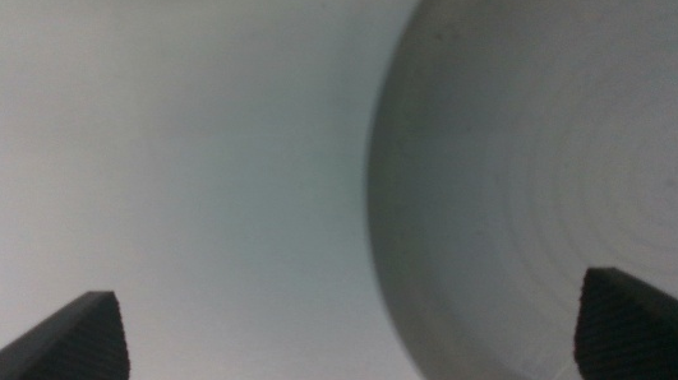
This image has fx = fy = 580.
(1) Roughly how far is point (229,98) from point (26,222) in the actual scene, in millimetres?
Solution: 72
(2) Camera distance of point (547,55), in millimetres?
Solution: 158
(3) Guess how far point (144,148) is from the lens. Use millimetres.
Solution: 158
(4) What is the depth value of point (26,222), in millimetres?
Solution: 168
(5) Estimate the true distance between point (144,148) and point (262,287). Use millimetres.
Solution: 52
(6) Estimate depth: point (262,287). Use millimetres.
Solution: 170
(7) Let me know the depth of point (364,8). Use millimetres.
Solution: 151
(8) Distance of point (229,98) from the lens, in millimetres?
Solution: 155
